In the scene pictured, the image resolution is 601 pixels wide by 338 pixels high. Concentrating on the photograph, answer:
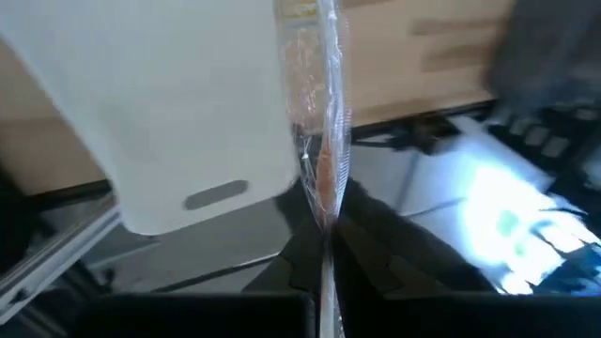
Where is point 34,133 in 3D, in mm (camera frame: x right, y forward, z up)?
(-213, 239, 30)

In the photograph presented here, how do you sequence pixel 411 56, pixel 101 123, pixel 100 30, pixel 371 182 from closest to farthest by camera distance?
pixel 100 30
pixel 101 123
pixel 411 56
pixel 371 182

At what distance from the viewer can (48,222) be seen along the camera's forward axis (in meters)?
0.268

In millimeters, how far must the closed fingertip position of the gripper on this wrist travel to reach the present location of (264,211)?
287

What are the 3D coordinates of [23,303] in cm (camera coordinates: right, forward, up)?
(-19.6, 21.2, -9.3)

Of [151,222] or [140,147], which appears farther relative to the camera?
[151,222]

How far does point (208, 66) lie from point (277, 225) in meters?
0.238

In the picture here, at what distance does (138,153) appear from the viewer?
0.792 ft

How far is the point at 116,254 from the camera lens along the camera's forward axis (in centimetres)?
35.2

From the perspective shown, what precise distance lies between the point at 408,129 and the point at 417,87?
0.050 metres

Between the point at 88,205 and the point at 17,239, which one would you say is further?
the point at 88,205

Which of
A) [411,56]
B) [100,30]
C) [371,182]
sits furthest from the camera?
[371,182]

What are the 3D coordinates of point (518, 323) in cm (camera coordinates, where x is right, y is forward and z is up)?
(2.5, 3.5, -1.8)

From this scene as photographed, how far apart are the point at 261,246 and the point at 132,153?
23.8 cm

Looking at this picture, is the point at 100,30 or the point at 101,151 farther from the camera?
the point at 101,151

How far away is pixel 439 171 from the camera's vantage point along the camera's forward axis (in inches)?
19.27

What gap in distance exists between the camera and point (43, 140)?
245 millimetres

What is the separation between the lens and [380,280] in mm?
62

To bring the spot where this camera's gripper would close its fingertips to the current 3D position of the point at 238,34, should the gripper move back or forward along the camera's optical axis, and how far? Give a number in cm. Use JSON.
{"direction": "forward", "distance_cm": 12.4}

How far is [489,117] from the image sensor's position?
0.446 m

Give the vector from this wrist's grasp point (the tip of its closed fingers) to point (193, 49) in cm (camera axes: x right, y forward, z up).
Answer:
(-9.1, 11.7, 11.1)

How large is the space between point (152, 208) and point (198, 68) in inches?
4.88

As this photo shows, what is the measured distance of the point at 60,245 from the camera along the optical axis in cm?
23.0

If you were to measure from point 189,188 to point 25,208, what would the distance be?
0.136 meters

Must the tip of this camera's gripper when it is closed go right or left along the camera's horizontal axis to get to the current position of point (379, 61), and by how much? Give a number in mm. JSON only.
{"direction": "right", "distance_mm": 70}

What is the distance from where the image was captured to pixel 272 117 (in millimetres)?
278

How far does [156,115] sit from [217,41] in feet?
0.243
